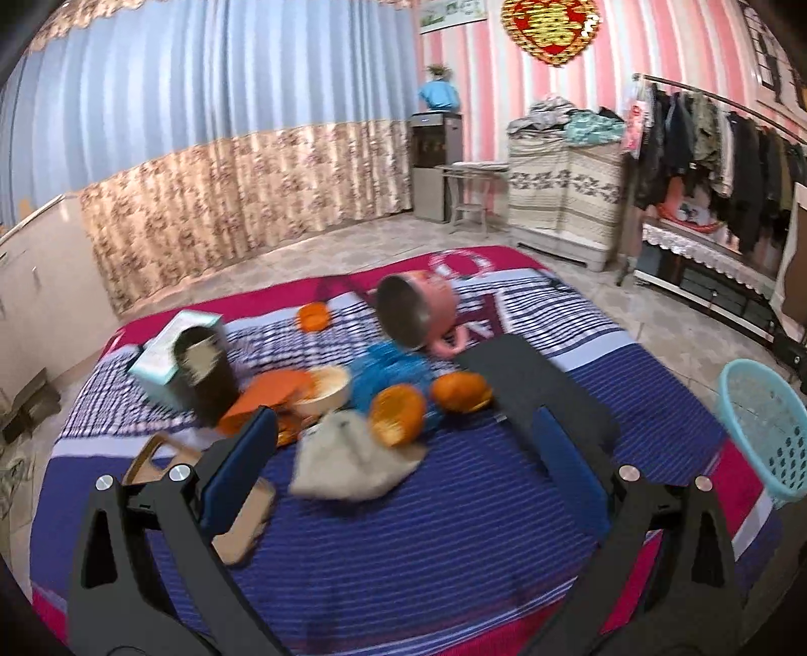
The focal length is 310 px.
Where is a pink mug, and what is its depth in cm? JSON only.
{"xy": [416, 304], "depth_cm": 29.0}
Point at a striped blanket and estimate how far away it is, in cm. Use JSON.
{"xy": [458, 563], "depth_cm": 14.1}
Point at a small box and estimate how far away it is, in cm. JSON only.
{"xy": [155, 370], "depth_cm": 22.7}
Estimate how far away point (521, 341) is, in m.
0.292
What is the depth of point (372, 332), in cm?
34.0
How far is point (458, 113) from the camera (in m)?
2.304
